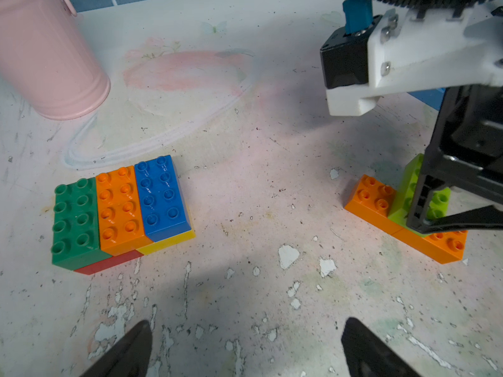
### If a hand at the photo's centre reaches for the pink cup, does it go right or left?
left

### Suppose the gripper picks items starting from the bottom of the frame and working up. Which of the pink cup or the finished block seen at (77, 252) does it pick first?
the finished block

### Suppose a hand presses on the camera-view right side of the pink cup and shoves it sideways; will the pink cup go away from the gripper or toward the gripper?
away from the gripper

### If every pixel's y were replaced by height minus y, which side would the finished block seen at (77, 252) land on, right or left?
left

